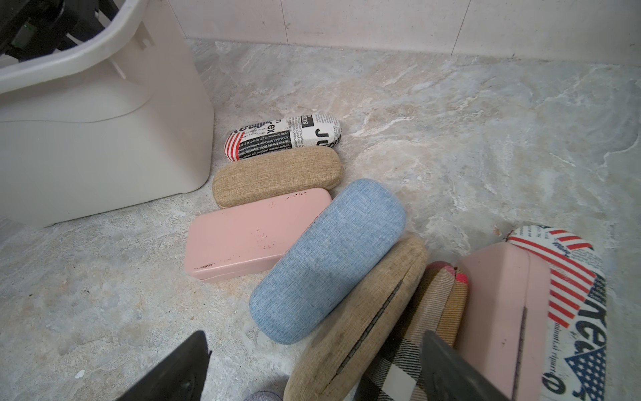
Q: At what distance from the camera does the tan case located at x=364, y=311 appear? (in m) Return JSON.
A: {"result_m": 0.160}
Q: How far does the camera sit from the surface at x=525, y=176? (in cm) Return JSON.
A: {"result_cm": 25.7}
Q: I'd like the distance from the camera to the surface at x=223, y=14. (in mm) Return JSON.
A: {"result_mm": 481}
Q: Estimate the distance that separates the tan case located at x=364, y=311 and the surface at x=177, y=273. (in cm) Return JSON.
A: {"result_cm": 22.2}
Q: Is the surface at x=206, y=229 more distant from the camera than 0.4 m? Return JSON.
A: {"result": false}
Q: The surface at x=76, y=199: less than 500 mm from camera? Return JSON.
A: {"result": true}
